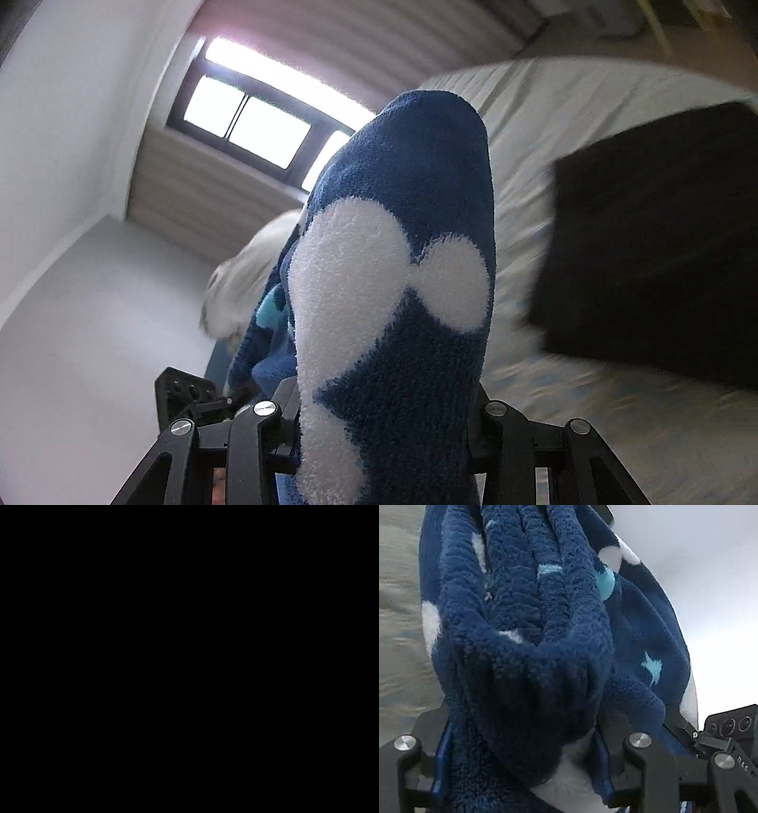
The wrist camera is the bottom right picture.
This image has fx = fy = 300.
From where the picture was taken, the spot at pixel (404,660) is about 0.231m away.
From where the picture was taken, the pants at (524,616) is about 0.085m away.
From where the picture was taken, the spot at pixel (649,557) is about 1.723m away.
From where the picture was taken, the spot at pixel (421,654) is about 0.248m away.
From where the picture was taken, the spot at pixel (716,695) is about 1.761m away.
